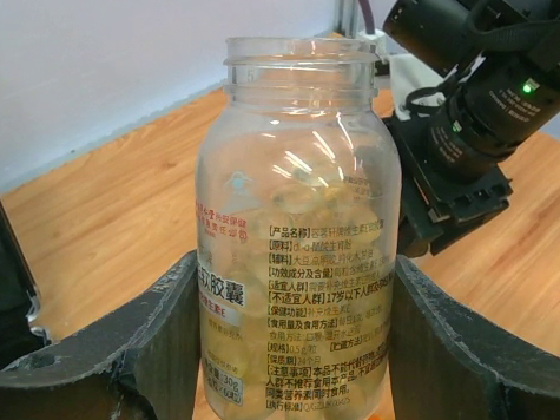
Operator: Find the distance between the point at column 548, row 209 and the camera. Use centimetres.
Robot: Maybe 56.7 cm.
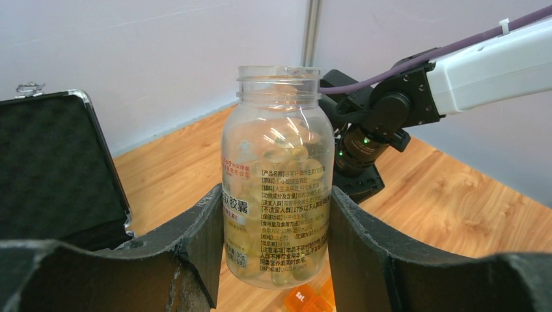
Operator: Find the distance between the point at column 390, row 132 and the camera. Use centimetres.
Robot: Maybe 30.5 cm.
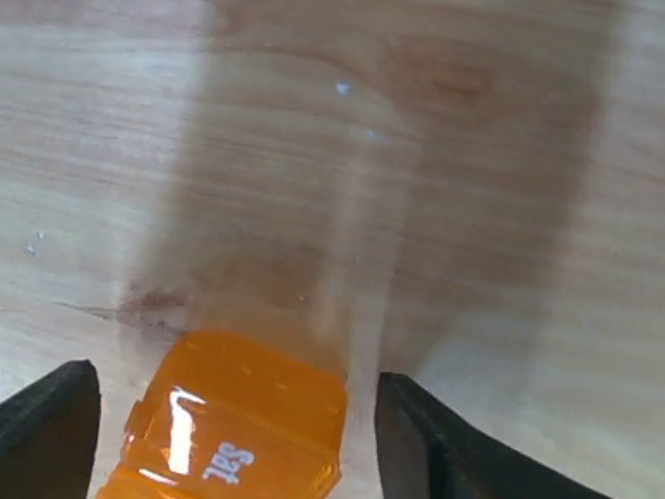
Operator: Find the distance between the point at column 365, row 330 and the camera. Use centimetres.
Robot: Maybe 14.7 cm.
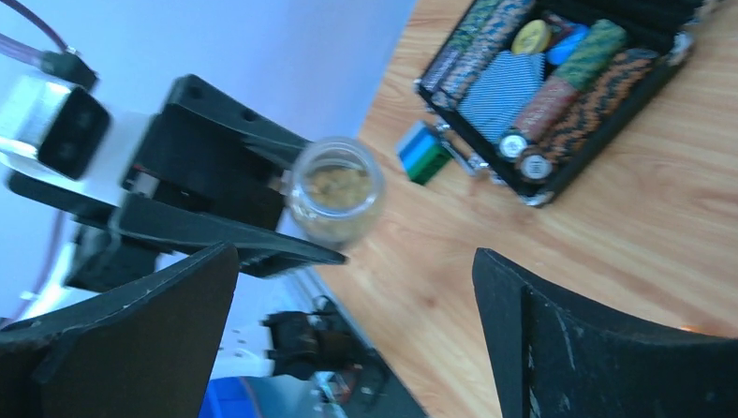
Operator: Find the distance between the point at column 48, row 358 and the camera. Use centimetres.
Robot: Maybe 6.4 cm.
